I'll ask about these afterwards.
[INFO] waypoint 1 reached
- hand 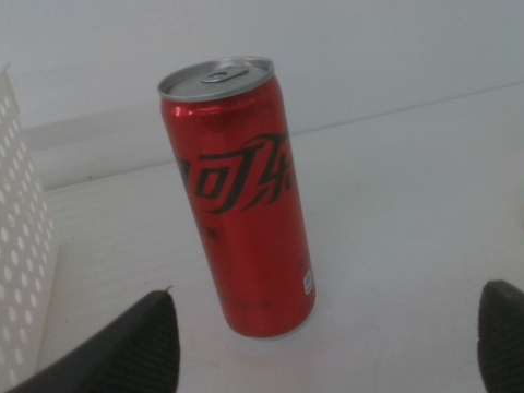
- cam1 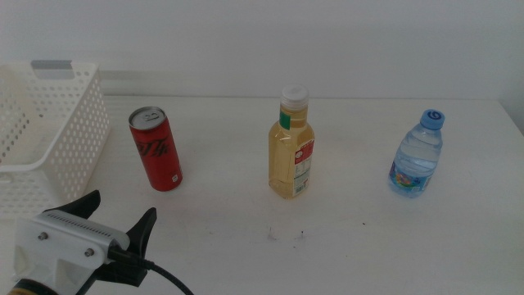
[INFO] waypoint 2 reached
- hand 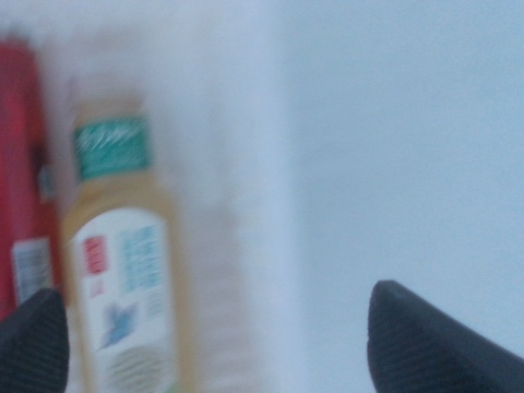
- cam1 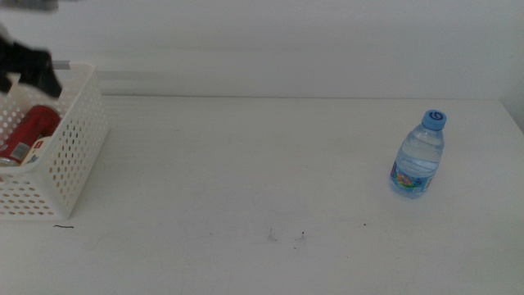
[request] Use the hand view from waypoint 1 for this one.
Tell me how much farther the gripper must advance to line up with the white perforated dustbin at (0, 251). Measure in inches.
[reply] 5.5 in
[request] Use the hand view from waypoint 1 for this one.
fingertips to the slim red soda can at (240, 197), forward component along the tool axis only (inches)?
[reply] 4.1 in
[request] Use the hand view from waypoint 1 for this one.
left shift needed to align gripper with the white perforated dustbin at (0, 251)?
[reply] yes
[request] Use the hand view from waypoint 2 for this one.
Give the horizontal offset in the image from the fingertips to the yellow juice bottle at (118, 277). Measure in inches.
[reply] 1.7 in to the left
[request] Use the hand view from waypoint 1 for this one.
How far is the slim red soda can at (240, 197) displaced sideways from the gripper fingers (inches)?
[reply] 1.4 in to the left
